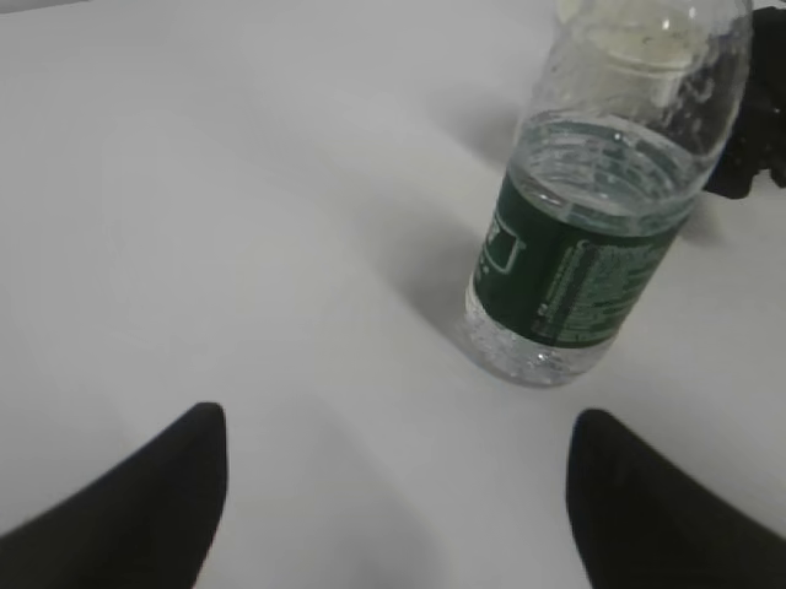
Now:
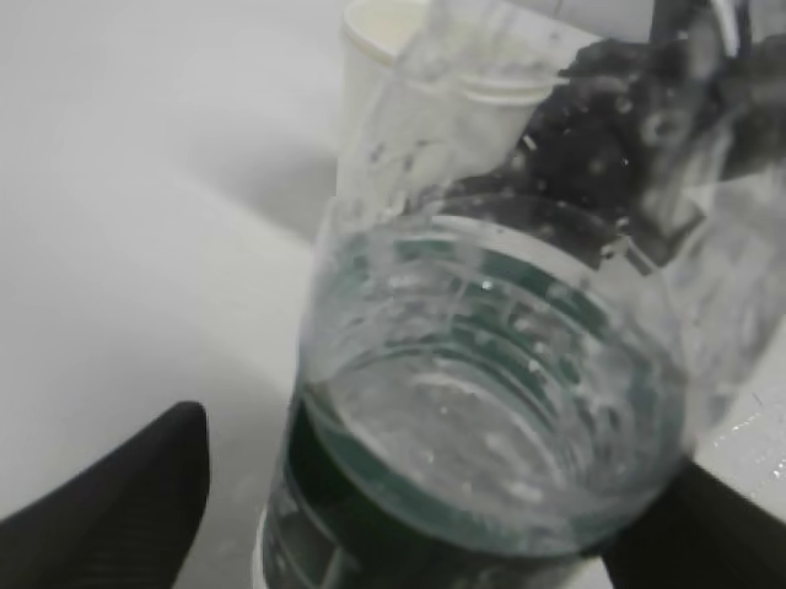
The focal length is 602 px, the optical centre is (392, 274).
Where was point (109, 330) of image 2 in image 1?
[381, 193]
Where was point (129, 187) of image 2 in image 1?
[387, 117]
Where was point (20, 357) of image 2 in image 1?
[337, 200]
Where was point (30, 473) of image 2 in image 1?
[348, 250]
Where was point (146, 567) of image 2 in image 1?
on the gripper
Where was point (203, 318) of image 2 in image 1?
[432, 193]
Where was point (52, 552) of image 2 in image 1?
on the gripper
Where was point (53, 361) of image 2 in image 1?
[354, 204]
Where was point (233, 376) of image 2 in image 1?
[450, 224]
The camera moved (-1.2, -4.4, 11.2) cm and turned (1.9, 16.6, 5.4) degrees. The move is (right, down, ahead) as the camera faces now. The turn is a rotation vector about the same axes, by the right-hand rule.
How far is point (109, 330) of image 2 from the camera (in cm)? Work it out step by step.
Match in image 1: (381, 193)
Lens distortion: small
Without the rotation = (381, 193) rotated by (-1.9, -16.6, -5.4) degrees = (194, 220)
Parallax in y = 220 - 330 = -110 px
Pixels from centre = 220 - 274 = -54 px
Depth = (focal length · move down - pixels from centre · move ahead) / parallax = (602 · (-4.4) - (-54) · 11.2) / (-110) = (-2648.8 - (-604.8)) / (-110) = -2044 / (-110) = 18.6 cm
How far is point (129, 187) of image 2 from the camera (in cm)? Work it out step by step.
Match in image 1: (387, 117)
Lens distortion: small
Without the rotation = (387, 117) rotated by (-1.9, -16.6, -5.4) degrees = (193, 141)
Parallax in x = 193 - 129 = 64 px
Pixels from centre = 193 - 392 = -199 px
Depth = (focal length · move right - pixels from centre · move ahead) / parallax = (602 · (-1.2) - (-199) · 11.2) / 64 = (-722.4 - (-2228.8)) / 64 = 1506.4 / 64 = 23.5 cm
